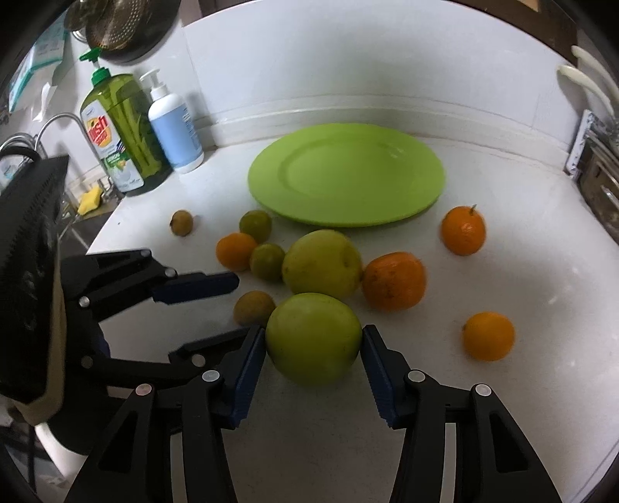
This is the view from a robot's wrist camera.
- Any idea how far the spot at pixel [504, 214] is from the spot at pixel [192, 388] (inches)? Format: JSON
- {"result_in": 12.1}
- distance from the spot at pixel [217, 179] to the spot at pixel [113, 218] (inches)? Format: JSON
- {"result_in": 8.5}
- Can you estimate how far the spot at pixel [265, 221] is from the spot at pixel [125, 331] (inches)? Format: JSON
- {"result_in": 6.9}
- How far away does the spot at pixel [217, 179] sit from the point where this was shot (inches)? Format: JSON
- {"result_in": 11.7}
